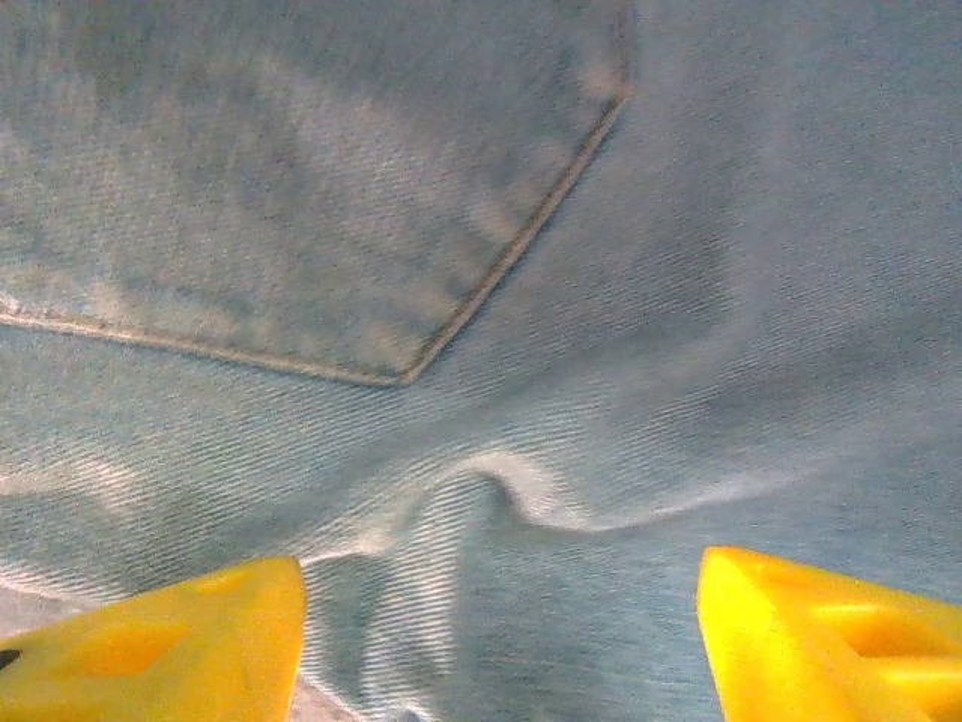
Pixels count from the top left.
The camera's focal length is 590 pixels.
Q: Looking at the image, how far left or right of the fingertips is the back pocket seen at column 301, row 196, in millimeters? Format: JSON Positive means right.
A: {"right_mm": -44}
Q: 120 mm forward along the gripper axis — would that still leave it short of the back pocket seen at column 301, row 196? Format: JSON
A: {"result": false}
Q: Which one, up or down in the camera frame, makes the tool point straight at the back pocket seen at column 301, row 196? Format: JSON
A: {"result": "up"}
